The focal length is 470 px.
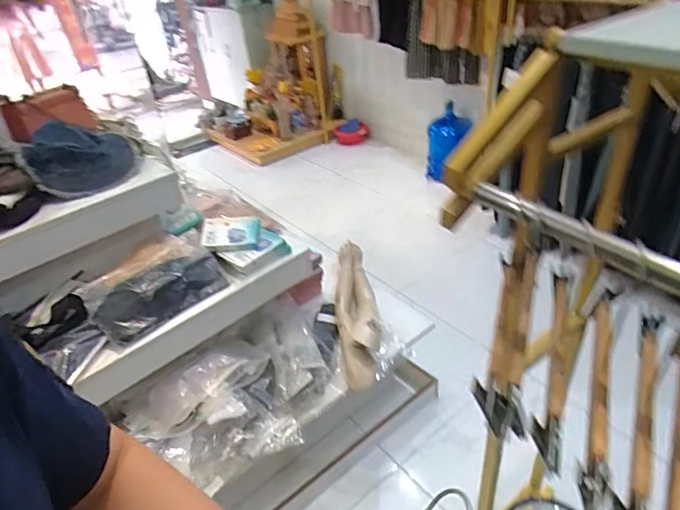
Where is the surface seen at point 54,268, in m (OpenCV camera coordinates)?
(-0.772, 0.036, 1.266)

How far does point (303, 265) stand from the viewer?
1448 mm

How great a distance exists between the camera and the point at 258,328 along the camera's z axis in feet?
4.67

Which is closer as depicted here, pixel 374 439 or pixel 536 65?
pixel 536 65

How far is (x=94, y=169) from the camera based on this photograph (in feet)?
3.91

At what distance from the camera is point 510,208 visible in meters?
0.46

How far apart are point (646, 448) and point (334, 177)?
8.721ft

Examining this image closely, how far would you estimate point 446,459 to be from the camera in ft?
4.73

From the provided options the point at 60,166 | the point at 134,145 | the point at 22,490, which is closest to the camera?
the point at 22,490

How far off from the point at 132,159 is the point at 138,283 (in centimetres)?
33.9

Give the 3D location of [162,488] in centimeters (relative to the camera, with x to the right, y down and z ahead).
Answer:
(-13.1, 17.3, 34.6)

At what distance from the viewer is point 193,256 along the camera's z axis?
1325mm

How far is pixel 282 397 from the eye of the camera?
125.7cm

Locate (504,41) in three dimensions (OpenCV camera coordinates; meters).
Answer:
(0.743, -0.968, 2.116)

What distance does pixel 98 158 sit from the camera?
120.1cm

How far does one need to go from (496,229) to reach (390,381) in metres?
1.10

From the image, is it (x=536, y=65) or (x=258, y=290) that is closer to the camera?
(x=536, y=65)

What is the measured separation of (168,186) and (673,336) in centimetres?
128.2

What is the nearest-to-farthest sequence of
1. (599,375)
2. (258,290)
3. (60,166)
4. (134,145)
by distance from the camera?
1. (599,375)
2. (60,166)
3. (134,145)
4. (258,290)

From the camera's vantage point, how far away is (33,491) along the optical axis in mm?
243

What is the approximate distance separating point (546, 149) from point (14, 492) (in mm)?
576

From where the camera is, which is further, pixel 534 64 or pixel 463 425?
pixel 463 425

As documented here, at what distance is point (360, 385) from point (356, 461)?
341 millimetres
